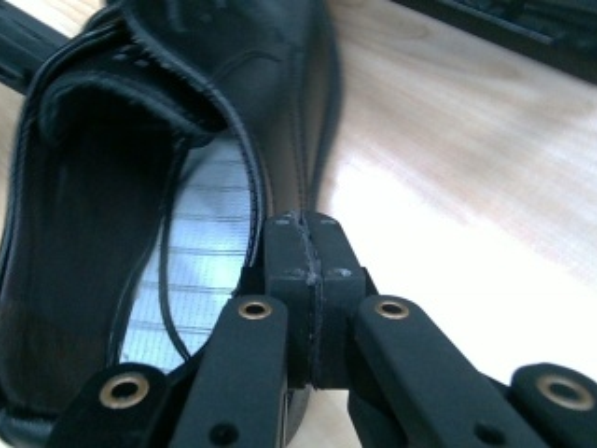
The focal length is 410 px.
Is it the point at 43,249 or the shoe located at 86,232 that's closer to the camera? It looks like the point at 43,249 is nearer.
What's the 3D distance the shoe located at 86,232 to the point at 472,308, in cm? Approximately 15.7 cm.
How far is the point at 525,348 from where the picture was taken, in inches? Depth: 6.1 in.
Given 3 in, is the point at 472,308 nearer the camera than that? no
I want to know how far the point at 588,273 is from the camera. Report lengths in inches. Roughly 6.3 in.
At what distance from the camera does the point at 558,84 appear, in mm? Depth: 192 mm.
